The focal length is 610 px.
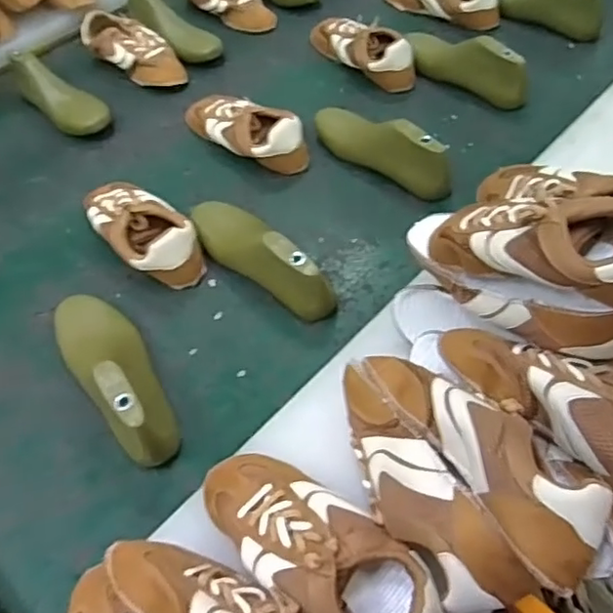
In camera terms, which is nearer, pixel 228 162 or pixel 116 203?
pixel 116 203

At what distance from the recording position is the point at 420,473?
454mm

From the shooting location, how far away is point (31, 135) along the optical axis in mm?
984

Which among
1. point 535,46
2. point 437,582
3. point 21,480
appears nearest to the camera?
point 437,582

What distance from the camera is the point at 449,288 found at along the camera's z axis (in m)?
0.536

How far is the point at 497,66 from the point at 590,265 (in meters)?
0.554

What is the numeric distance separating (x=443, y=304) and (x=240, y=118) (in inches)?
17.21

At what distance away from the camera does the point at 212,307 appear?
733 mm

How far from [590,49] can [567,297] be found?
2.269ft

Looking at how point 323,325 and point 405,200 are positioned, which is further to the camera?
point 405,200

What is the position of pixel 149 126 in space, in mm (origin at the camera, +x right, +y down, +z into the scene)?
(-242, -283, 954)

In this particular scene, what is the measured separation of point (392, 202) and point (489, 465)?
1.473 feet

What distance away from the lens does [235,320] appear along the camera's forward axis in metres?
0.720

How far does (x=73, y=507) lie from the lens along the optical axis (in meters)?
0.617

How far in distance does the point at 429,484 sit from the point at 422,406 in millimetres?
56

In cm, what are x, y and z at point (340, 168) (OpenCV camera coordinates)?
(4.8, -19.3, 83.3)

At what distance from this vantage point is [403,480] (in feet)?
1.509

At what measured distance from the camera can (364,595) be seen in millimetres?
485

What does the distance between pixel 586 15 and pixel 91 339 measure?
87.6 cm

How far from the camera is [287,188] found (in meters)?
0.830

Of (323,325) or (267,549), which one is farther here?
(323,325)

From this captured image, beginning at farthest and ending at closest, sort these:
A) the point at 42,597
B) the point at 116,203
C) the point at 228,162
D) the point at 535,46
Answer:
the point at 535,46 > the point at 228,162 > the point at 116,203 > the point at 42,597

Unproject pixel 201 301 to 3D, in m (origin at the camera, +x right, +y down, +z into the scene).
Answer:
(-0.123, -0.009, 0.740)
